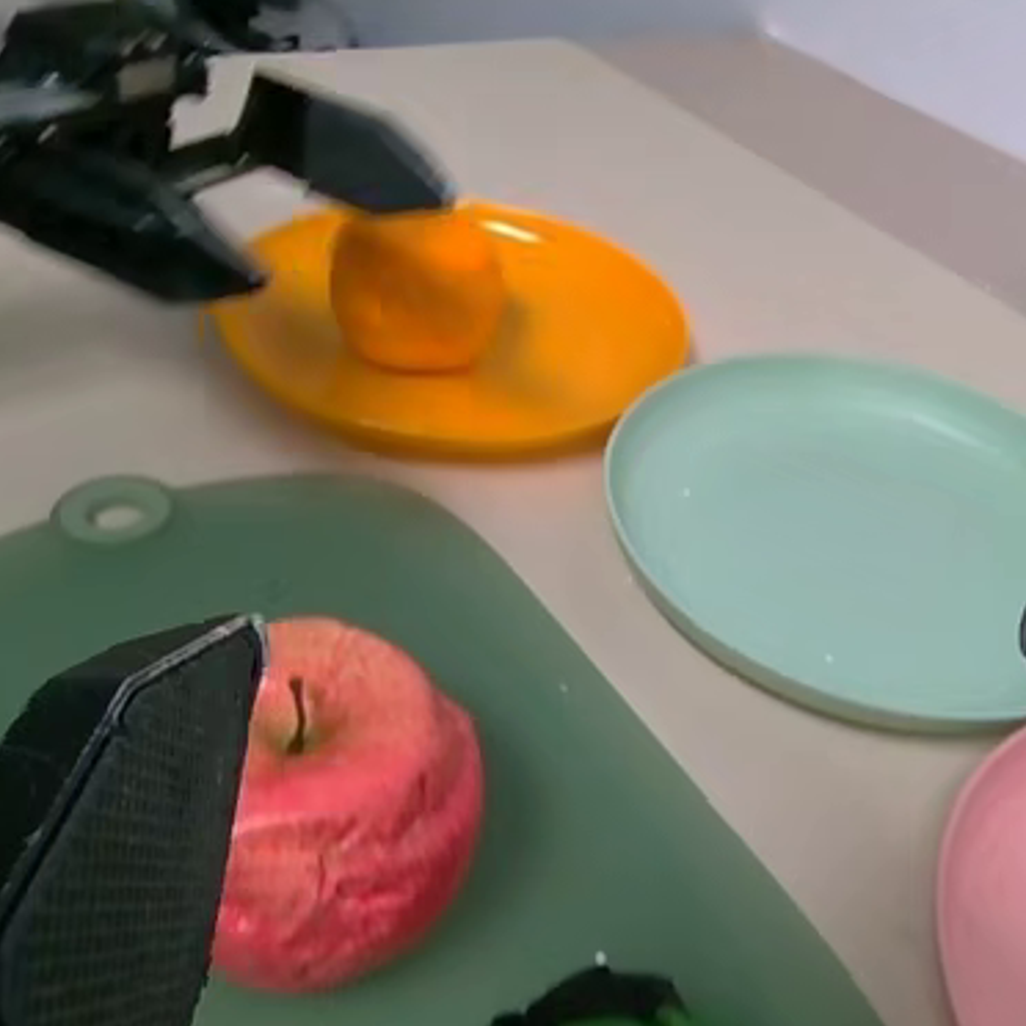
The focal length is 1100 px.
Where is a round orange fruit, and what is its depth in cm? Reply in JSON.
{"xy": [420, 288], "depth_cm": 42.1}
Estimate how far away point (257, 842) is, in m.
0.211
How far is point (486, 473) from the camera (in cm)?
41.2
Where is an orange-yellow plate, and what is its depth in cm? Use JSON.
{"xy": [588, 332], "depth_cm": 48.5}
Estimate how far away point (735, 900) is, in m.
0.287
